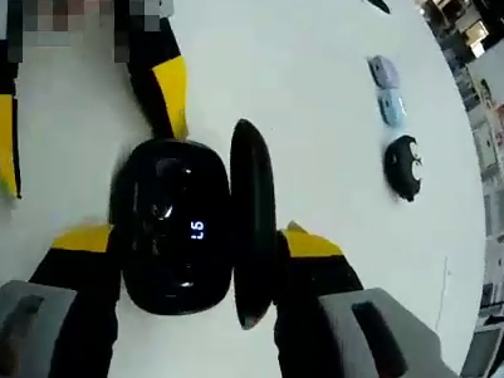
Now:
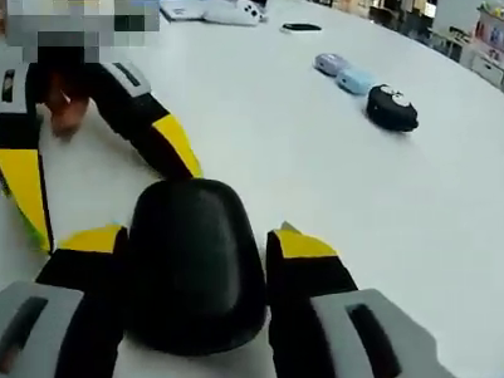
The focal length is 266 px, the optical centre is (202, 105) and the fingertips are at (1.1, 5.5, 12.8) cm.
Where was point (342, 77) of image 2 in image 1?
[387, 98]
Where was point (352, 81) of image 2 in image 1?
[392, 108]
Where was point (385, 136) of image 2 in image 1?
[385, 188]
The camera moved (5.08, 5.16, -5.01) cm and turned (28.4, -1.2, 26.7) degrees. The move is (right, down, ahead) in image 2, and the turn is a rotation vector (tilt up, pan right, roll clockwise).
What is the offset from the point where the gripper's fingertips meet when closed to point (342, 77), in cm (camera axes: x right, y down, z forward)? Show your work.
In image 1: (387, 98)
Lens distortion: too large to triangulate
Depth by eye ≈ 31.2 cm
Right of the camera ≈ 18.4 cm
Down from the camera ≈ -3.7 cm
Offset = (right, down, depth) - fingertips = (18.4, -3.7, 31.2) - (1.1, 5.5, 12.8) = (17.3, -9.2, 18.4) cm
Between the fingers? no
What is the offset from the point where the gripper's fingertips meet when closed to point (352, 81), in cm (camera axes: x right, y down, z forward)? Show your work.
In image 1: (392, 108)
Lens distortion: too large to triangulate
Depth by eye ≈ 29.7 cm
Right of the camera ≈ 19.0 cm
Down from the camera ≈ -3.1 cm
Offset = (right, down, depth) - fingertips = (19.0, -3.1, 29.7) - (1.1, 5.5, 12.8) = (17.9, -8.6, 16.9) cm
Between the fingers? no
